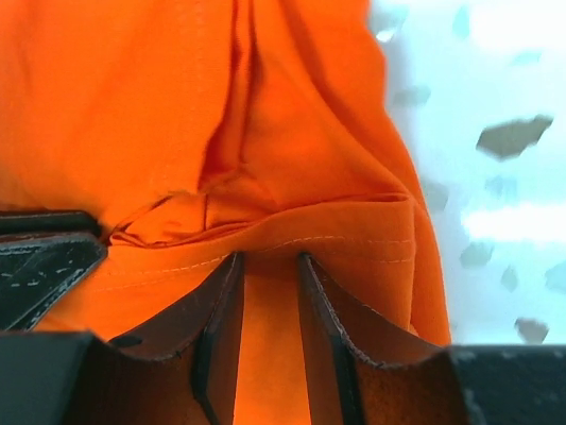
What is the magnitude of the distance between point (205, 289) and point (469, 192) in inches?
3.37

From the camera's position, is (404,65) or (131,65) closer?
(404,65)

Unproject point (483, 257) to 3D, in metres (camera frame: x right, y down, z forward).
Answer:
(0.065, 0.015, 0.136)

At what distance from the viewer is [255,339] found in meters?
0.168

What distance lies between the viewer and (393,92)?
128mm

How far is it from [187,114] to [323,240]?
63 mm

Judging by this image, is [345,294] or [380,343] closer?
[380,343]

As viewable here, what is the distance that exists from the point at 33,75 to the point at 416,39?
138mm

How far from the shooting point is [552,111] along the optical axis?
118 mm

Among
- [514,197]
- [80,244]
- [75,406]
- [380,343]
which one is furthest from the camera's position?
[80,244]

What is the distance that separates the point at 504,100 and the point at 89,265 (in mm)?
151

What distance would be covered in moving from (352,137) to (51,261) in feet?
0.377

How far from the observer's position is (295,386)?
0.171m

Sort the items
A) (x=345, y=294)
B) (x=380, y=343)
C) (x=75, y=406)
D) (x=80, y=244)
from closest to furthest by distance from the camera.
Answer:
(x=75, y=406)
(x=380, y=343)
(x=345, y=294)
(x=80, y=244)

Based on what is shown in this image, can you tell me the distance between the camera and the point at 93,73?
0.148 metres

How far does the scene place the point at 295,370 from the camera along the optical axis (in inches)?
6.65

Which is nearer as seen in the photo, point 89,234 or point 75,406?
point 75,406

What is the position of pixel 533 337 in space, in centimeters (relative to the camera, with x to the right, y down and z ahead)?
(8.3, 4.2, 13.9)

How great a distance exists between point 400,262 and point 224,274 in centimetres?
5.5

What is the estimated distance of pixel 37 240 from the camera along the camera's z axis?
0.471 feet

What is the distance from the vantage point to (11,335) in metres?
0.034

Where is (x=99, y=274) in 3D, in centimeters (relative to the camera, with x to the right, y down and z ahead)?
(-7.6, 2.6, 17.1)

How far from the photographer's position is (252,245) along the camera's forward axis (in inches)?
6.00
